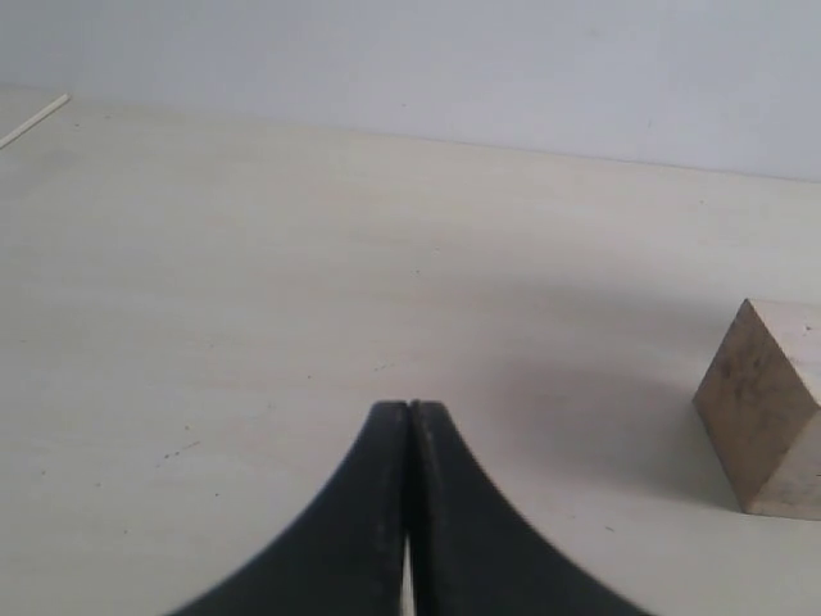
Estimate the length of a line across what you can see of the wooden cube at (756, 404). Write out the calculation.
Actual size ≈ 10.4 cm
Edges: (756, 299), (756, 513)
Size in pixels = 513 - 299 = 214 px
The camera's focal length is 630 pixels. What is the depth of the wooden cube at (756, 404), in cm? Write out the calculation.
Depth = focal length × actual size / size in pixels = 630 × 10.4 / 214 = 30.6 cm
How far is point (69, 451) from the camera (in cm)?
31.2
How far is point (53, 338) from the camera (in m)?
0.38
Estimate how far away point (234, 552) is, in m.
0.28
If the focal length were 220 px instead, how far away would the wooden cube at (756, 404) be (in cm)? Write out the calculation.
Depth = focal length × actual size / size in pixels = 220 × 10.4 / 214 = 10.7 cm
